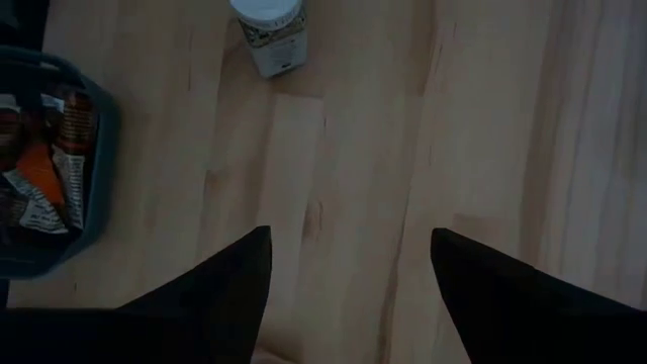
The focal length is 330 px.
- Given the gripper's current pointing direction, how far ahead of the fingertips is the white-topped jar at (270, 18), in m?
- 0.112 m.
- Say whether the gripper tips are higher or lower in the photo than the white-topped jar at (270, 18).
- Lower.
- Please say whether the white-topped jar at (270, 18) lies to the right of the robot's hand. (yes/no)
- No.
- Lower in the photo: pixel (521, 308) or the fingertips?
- Pixel (521, 308).
